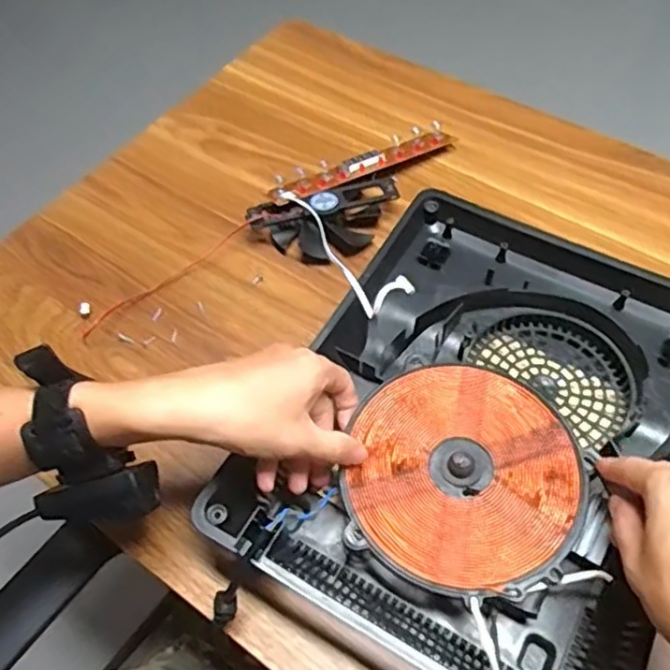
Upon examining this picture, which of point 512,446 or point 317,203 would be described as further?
point 317,203

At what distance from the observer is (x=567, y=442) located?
0.436 metres

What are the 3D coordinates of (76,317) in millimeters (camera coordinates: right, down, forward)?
(-233, -16, 591)

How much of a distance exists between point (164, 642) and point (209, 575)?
184 millimetres

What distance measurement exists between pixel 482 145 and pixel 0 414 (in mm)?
533

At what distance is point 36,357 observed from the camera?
1.190ft

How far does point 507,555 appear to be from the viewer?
0.401 metres

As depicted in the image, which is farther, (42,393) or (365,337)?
(365,337)

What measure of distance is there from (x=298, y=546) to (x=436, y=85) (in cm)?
54.6

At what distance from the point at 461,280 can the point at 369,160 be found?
172mm

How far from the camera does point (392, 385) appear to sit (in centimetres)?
46.9

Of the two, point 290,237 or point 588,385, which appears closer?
point 588,385

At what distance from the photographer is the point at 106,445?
0.387 meters

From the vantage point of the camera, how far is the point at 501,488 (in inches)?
16.72

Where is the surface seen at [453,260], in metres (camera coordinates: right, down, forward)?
(0.101, -0.064, 0.562)

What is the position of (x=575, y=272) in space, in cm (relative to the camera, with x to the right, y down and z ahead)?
(19.8, -5.1, 54.2)

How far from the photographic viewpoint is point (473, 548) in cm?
40.3

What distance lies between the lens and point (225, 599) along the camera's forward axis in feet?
1.364

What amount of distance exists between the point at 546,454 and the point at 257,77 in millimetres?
553

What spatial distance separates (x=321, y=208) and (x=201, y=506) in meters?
0.304

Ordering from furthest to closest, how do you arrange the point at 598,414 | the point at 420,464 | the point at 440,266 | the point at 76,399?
the point at 440,266, the point at 598,414, the point at 420,464, the point at 76,399

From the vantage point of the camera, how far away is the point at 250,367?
401 mm

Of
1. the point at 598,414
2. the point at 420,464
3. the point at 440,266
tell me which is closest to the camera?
the point at 420,464
